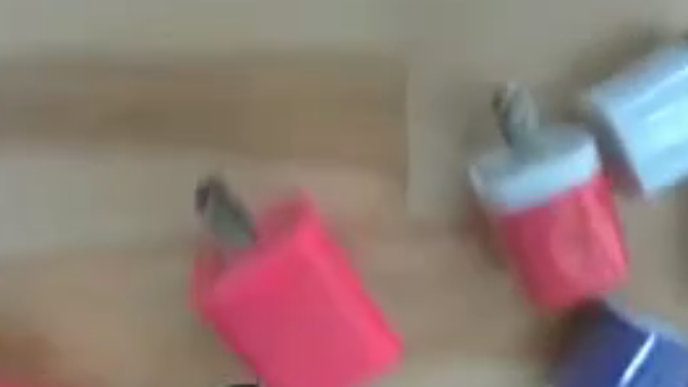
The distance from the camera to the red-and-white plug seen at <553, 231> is 19.2 centimeters.
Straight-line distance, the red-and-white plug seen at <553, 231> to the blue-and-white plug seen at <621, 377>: 4.6 centimeters.
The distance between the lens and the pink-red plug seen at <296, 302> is 18.2 centimeters.
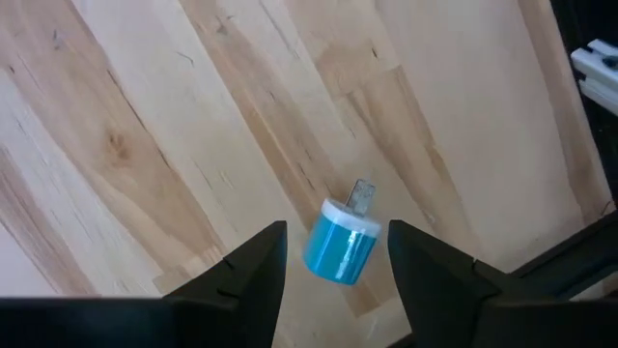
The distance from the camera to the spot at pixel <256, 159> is 16.8 centimeters.
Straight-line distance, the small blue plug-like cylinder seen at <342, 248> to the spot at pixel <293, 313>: 6.4 centimeters.
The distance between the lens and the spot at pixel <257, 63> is 16.0 centimeters.
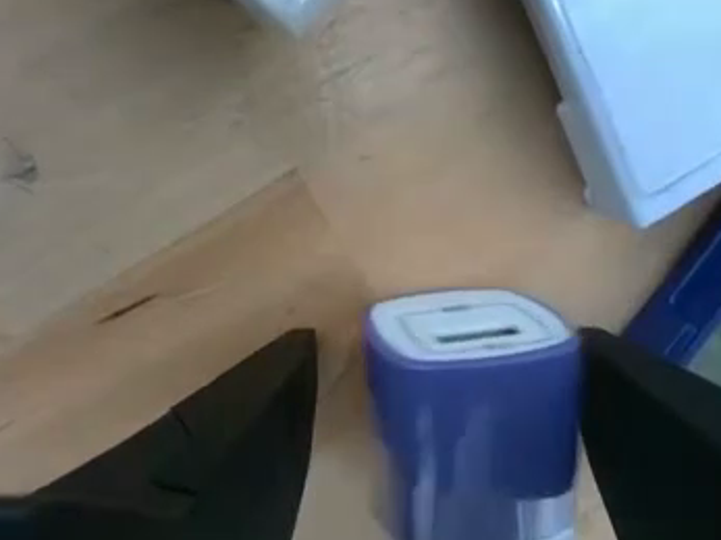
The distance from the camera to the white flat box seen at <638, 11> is 8.7 centimeters.
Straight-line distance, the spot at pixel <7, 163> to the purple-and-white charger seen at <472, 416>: 7.1 centimeters.
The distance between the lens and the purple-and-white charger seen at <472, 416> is 8.7 centimeters.
